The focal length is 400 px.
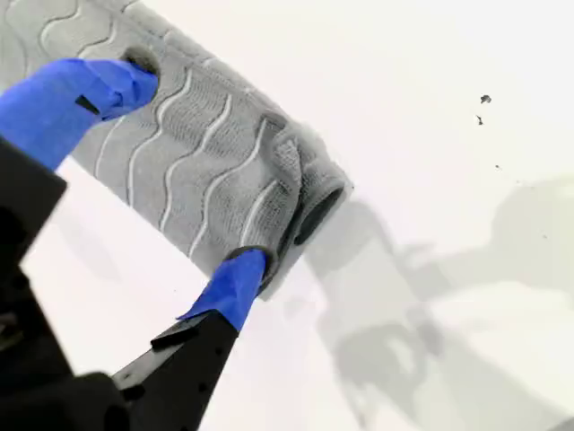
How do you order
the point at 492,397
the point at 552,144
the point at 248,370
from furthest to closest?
the point at 248,370, the point at 492,397, the point at 552,144

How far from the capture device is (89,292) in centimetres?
32.8

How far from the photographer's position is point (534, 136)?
0.553ft

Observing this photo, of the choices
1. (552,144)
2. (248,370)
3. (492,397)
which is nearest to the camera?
(552,144)

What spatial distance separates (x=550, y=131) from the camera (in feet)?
0.54

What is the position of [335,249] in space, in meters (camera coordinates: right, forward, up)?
(0.025, 0.222, -0.019)

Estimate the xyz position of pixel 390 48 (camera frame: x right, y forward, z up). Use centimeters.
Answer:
(4.4, 17.9, 7.3)

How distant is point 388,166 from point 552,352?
0.12 metres

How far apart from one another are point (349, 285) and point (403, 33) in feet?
0.42

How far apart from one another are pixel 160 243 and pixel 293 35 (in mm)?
162

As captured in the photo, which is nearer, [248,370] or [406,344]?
[406,344]

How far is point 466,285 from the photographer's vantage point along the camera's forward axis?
199mm

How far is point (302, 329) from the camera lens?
0.814ft

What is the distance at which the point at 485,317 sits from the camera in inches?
7.84

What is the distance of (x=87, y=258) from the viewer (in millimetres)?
315

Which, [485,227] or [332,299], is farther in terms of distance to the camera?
[332,299]

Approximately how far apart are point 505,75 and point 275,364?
0.21 metres

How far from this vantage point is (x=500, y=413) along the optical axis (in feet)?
0.69

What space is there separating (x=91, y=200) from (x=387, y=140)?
214mm

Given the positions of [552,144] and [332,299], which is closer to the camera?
[552,144]

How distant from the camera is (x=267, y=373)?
271 mm

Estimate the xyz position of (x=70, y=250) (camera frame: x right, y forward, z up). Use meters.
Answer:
(-0.173, 0.321, -0.028)

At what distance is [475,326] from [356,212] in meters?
0.08
